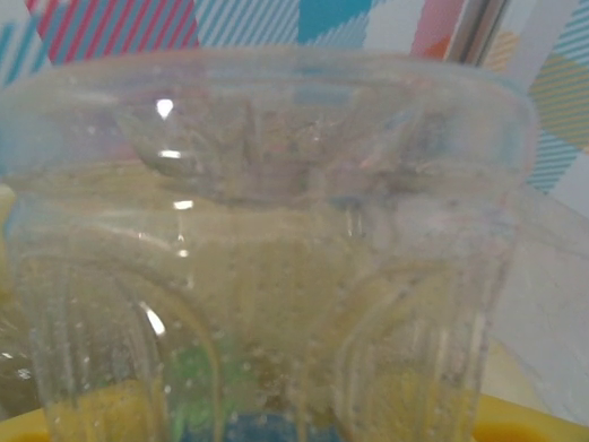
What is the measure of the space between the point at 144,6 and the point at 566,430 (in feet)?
0.802

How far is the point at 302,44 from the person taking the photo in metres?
0.343

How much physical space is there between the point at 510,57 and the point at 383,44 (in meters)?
0.203

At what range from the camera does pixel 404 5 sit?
16.25 inches

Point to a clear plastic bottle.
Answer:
[260, 244]

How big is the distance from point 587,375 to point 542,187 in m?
0.249

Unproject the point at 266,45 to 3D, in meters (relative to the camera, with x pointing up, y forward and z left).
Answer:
(0.123, 0.314, 0.020)

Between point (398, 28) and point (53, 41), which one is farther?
point (398, 28)

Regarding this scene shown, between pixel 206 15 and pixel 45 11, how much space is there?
93 millimetres

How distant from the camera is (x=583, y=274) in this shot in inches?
20.83

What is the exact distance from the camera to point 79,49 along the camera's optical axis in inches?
8.49

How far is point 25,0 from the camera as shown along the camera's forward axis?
0.185m

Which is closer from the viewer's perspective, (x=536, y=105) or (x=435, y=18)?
(x=435, y=18)

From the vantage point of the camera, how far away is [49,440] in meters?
0.066

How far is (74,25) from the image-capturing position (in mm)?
207

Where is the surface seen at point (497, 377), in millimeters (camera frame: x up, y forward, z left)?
(-156, 449, -202)

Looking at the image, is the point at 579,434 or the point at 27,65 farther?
the point at 27,65

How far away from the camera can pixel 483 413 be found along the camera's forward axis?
0.074 metres
